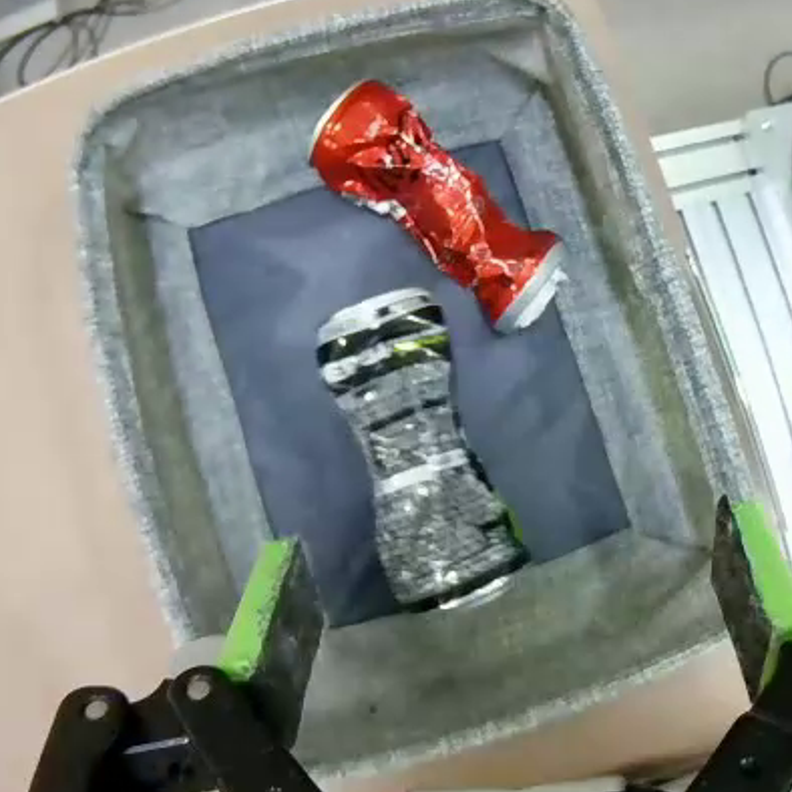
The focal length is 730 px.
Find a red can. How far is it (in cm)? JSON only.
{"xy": [433, 200], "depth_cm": 30.6}
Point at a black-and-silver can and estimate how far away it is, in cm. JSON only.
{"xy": [415, 447], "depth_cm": 29.0}
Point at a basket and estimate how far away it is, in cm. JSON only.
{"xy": [117, 376], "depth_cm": 25.3}
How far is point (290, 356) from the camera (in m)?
0.333
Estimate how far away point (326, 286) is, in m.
0.340
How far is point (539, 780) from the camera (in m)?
0.315
